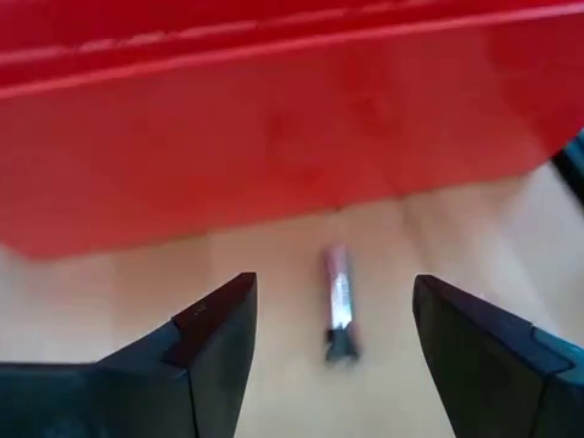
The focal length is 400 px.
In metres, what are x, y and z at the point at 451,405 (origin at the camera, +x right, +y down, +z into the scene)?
(0.035, 0.040, 0.084)

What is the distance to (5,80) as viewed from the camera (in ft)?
0.613

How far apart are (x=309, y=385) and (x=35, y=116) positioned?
0.436ft

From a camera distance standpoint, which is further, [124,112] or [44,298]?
[44,298]

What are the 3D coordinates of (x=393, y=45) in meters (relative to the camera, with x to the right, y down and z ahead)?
(0.028, -0.049, 0.111)

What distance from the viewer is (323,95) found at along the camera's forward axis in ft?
0.402

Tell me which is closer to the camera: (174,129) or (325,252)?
(174,129)

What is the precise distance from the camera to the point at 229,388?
0.276 ft

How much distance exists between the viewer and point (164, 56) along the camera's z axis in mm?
196

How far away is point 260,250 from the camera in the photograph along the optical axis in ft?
0.619

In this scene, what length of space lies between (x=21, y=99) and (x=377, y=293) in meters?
0.148

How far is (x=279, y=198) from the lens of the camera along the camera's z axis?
17.6cm

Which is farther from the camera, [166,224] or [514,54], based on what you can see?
[166,224]

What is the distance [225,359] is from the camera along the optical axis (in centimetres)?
8.0

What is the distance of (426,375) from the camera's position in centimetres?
16.0

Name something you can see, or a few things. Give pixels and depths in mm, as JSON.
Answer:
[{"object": "single battery", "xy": [340, 299], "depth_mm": 166}]

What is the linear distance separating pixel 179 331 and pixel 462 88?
120mm

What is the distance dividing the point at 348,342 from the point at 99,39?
0.179 meters
